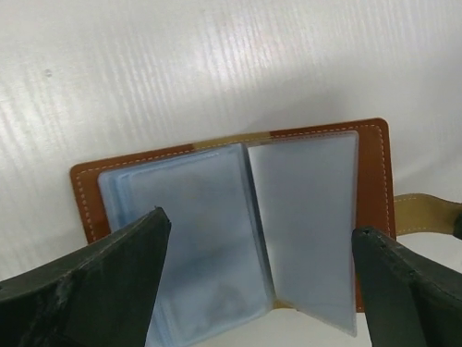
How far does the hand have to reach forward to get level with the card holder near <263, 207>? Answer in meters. 0.03 metres.
